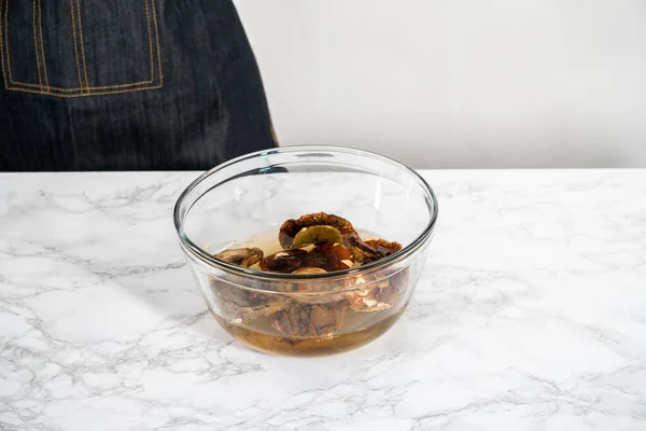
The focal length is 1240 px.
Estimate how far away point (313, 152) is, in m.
1.096
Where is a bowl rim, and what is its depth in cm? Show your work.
Pixel: (300, 277)
Edge pixels: (176, 223), (436, 212)
Apparent span = √((436 - 176)² + (223 - 212)²) = 260 px
Real span ≈ 19.7 cm
Distance = focal length · real span / apparent span = 1240 · 19.7 / 260 = 94.0 cm
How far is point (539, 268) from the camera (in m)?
1.062
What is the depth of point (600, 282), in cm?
104.0
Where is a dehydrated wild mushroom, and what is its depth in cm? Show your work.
Pixel: (311, 222)
Edge pixels: (279, 232), (351, 223)
Apparent span = √((351 - 279)² + (232 - 223)²) = 73 px
Real span ≈ 6.0 cm
Distance = focal length · real span / apparent span = 1240 · 6.0 / 73 = 101.9 cm
